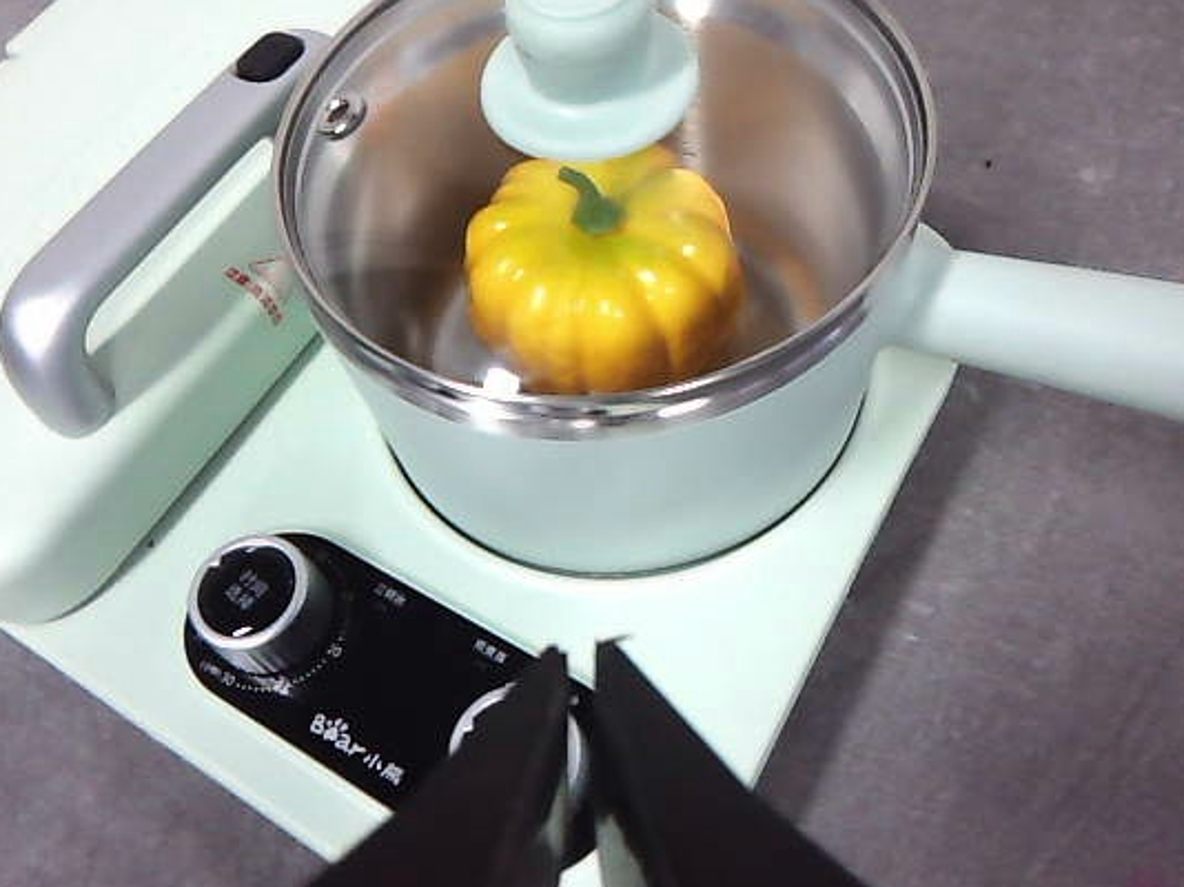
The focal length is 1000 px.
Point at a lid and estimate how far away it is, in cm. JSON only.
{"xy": [664, 280], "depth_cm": 26.7}
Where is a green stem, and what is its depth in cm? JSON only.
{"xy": [595, 213], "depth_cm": 27.5}
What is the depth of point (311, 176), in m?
0.250
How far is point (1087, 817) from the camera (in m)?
0.284
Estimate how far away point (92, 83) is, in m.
0.354
